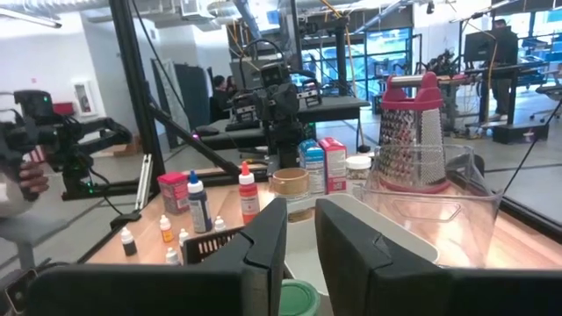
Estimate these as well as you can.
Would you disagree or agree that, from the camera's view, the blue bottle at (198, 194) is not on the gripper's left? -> disagree
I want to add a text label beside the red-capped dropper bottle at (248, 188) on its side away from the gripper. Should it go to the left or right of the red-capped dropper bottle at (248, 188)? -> left
